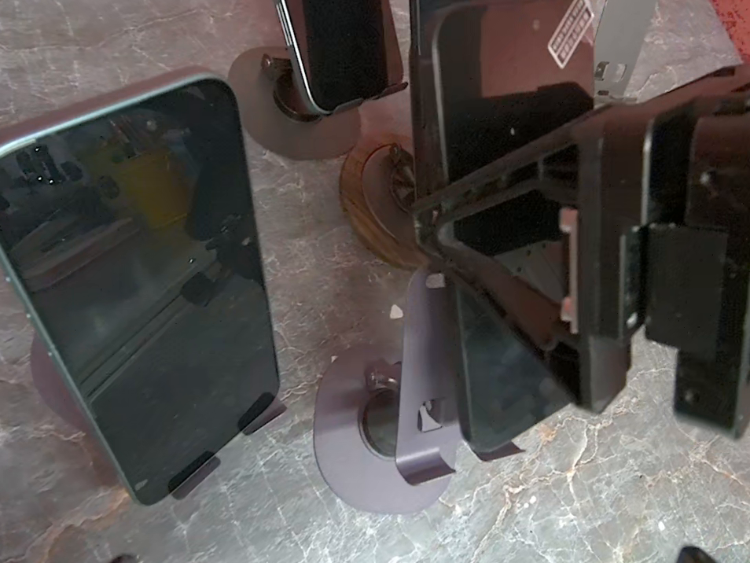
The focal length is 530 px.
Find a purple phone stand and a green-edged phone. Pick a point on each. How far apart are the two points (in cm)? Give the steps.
Purple phone stand: pixel (376, 465), depth ≈ 27.4 cm
Green-edged phone: pixel (133, 292), depth ≈ 15.6 cm
Difference across the image ≈ 10.7 cm
Depth difference = 27.4 - 15.6 = 11.8 cm
Distance = √(difference across the image² + depth difference²) = √(10.7² + 11.8²) = 15.9 cm
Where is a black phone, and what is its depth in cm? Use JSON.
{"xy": [504, 79], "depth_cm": 17.0}
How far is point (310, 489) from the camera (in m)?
0.255
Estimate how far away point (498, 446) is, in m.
0.198
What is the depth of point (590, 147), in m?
0.110
